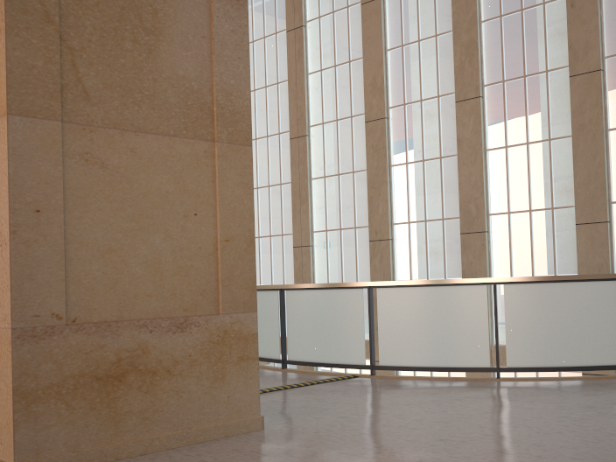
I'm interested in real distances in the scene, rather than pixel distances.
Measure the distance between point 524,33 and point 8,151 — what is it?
1470 centimetres

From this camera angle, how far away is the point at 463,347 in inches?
528

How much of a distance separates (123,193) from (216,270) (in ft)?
4.81

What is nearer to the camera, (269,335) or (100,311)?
(100,311)

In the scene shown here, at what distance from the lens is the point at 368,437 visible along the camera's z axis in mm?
8786

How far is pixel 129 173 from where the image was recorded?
28.3 feet

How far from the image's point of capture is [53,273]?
7931 mm

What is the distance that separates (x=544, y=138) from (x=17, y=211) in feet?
46.0

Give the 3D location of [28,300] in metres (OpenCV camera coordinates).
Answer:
(-2.71, 0.68, 7.74)

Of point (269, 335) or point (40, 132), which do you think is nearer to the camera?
point (40, 132)

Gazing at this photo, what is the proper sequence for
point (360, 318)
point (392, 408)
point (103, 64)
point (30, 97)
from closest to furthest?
point (30, 97) → point (103, 64) → point (392, 408) → point (360, 318)

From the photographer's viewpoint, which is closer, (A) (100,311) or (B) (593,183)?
(A) (100,311)

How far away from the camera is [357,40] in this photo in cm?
2335

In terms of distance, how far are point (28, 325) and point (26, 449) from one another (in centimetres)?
118

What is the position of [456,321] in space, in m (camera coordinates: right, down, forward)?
(2.62, 1.60, 13.48)

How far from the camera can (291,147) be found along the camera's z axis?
82.6 ft

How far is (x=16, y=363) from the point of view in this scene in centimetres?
761

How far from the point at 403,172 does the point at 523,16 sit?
209 inches

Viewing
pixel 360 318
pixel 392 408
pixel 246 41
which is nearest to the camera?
pixel 246 41

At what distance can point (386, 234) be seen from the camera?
22.1m

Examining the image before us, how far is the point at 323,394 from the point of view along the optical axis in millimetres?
12340

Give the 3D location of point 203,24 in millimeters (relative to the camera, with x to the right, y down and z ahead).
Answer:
(-1240, -2460, 9459)

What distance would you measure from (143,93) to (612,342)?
28.8 ft
